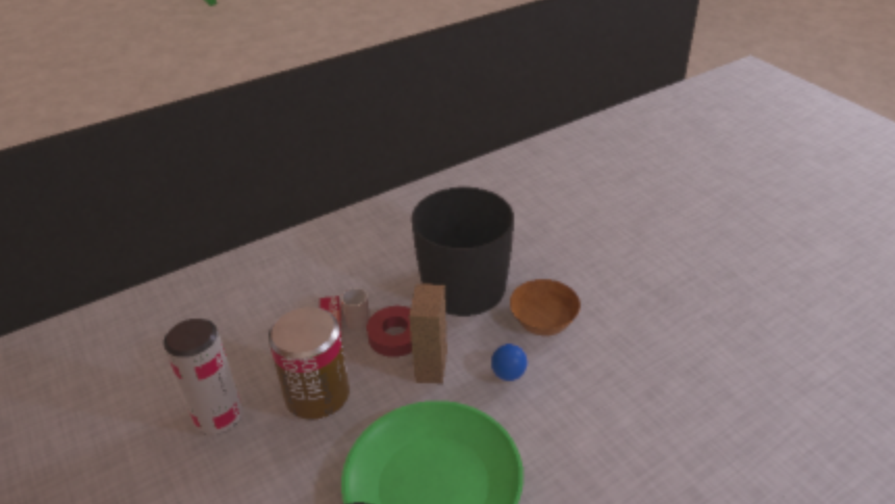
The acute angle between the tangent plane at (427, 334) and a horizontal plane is 90 deg.
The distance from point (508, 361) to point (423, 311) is 119 mm.
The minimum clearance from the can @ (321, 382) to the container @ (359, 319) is 68 mm.
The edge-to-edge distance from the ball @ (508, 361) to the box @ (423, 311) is 55 mm.
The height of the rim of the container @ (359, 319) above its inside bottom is 40 mm.
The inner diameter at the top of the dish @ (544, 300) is 87 mm.
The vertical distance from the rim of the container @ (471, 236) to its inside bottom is 114 mm.
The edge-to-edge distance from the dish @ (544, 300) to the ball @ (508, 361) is 40 mm.
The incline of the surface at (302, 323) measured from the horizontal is 0 deg.
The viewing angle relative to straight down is 50 deg.
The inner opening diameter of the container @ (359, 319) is 30 mm.
